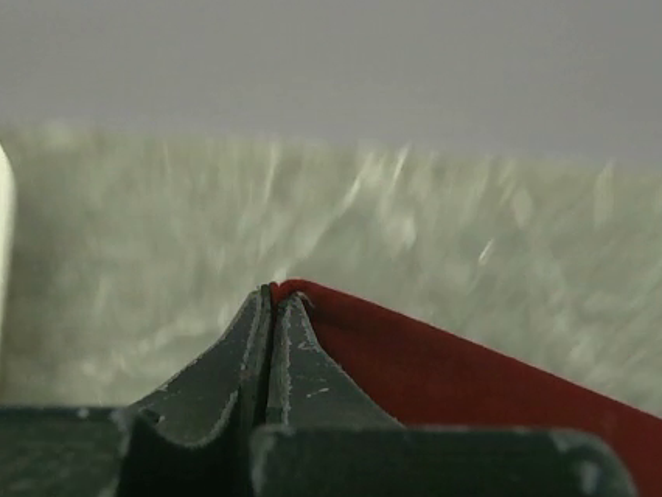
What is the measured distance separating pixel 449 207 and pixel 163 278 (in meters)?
0.22

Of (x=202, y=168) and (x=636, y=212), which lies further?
(x=636, y=212)

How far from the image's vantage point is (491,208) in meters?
0.48

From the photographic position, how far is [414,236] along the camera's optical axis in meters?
0.46

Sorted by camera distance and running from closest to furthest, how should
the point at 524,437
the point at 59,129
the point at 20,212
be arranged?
the point at 524,437 → the point at 20,212 → the point at 59,129

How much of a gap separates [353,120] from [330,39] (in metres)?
0.08

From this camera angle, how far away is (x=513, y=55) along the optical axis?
0.43 m

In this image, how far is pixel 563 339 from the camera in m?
0.44

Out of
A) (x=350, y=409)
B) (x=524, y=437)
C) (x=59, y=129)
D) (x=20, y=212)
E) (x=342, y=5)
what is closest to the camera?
(x=524, y=437)

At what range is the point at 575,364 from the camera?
43.3 cm

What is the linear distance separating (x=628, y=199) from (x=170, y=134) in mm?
379

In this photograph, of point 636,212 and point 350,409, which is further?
point 636,212

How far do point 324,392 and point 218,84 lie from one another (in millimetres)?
385

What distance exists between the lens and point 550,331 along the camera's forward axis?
44.2 centimetres

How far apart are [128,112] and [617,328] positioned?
39.9 centimetres

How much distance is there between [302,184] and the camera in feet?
1.52

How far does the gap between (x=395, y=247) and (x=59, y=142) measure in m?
0.26

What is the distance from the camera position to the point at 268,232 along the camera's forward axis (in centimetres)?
43.7

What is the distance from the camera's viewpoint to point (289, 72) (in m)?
0.43

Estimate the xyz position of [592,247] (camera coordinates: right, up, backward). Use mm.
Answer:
(205, 1, -485)

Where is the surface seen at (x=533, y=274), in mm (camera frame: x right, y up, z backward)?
(151, -19, -463)

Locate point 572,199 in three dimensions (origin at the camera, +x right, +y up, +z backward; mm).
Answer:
(197, 40, -504)

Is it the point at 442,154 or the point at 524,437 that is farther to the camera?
the point at 442,154
